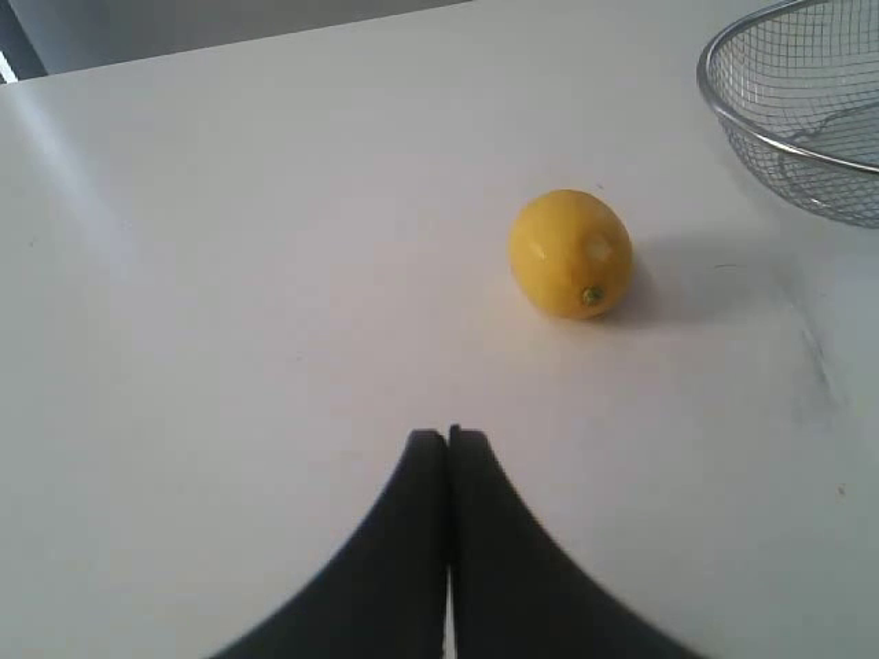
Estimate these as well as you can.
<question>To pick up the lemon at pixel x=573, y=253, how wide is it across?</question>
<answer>I'd estimate 0.054 metres.</answer>
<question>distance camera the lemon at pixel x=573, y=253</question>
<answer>Depth: 0.282 metres.</answer>
